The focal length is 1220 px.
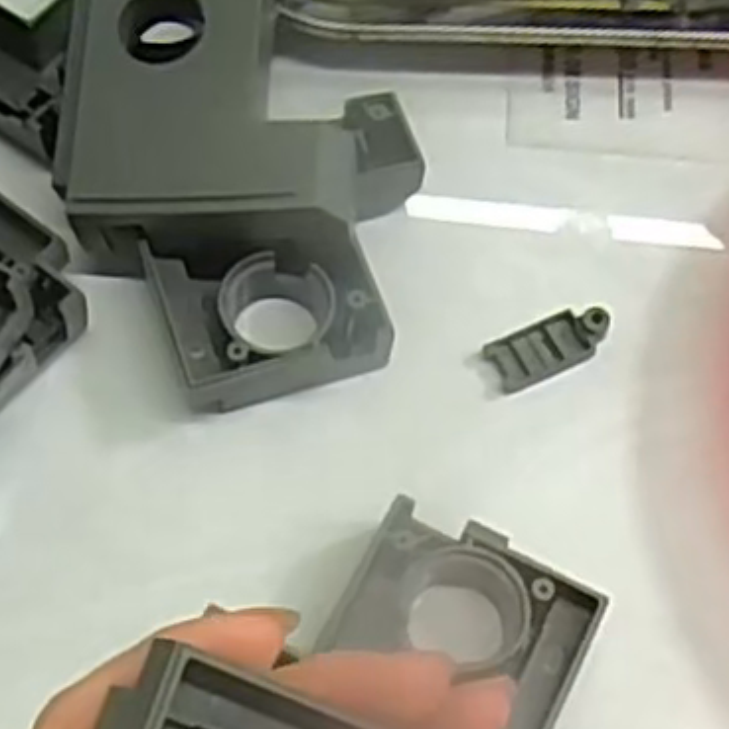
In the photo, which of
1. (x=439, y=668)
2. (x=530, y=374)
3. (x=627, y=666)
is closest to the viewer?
(x=439, y=668)

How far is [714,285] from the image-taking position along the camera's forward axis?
1.172 feet

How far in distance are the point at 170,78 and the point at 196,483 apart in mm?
109

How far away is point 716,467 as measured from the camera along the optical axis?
0.335 meters

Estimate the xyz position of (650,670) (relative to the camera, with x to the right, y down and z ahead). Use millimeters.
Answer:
(72, 77, 307)

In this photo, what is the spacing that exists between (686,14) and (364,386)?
153 millimetres

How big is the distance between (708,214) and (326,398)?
0.128 m

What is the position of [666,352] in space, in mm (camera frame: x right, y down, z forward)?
(84, -3, 347)

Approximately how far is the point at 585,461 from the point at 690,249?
7.4 cm

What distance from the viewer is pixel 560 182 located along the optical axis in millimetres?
371

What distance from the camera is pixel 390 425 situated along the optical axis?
0.330m

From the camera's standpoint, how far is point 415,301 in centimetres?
34.6

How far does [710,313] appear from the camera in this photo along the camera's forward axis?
0.354 meters

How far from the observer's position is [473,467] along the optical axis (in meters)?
0.328

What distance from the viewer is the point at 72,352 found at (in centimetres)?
33.3

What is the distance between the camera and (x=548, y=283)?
35.1 cm

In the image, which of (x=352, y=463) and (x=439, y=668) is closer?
(x=439, y=668)

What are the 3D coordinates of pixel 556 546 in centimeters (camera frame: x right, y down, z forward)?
(5.0, 4.8, 32.1)

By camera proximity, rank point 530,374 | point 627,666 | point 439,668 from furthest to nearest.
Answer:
point 530,374
point 627,666
point 439,668

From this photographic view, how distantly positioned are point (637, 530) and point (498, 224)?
0.099 meters

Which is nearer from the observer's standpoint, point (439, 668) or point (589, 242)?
point (439, 668)

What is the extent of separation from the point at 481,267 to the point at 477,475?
6.3cm
